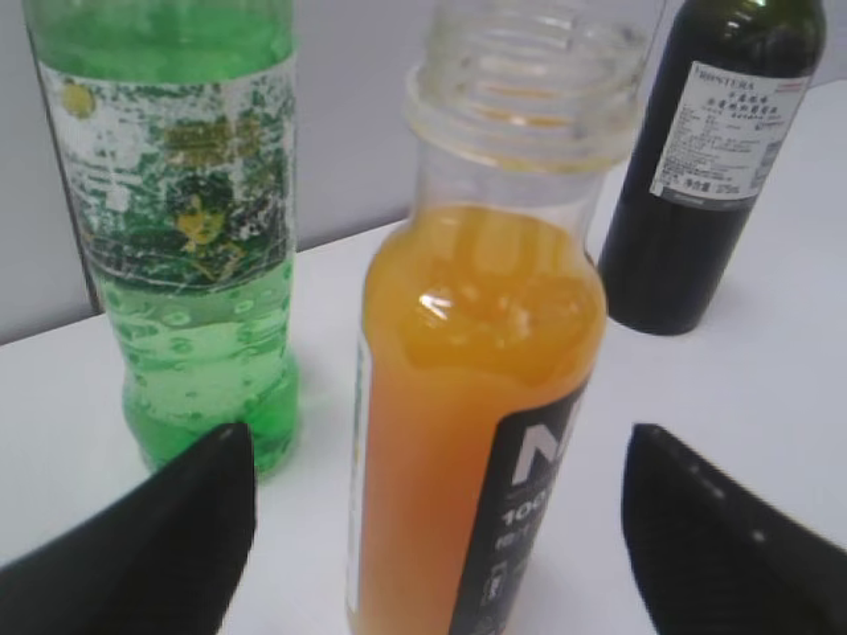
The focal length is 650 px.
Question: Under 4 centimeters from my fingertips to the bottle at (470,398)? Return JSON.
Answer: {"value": true}

